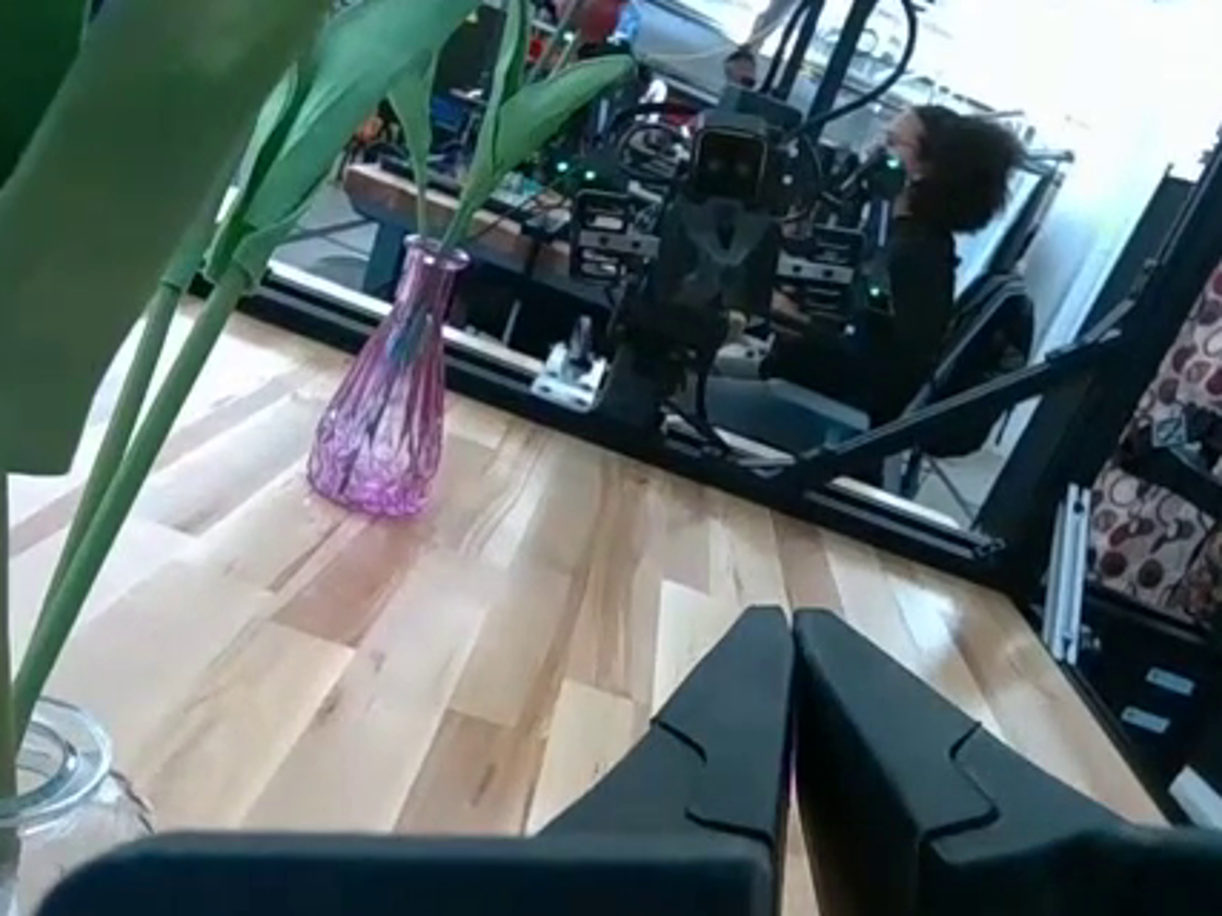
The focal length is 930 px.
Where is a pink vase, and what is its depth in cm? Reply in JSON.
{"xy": [373, 462], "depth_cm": 50.7}
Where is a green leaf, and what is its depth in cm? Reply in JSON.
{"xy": [201, 32], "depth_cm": 7.2}
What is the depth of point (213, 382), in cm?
58.7
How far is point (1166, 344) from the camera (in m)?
0.755
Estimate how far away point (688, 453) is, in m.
0.770
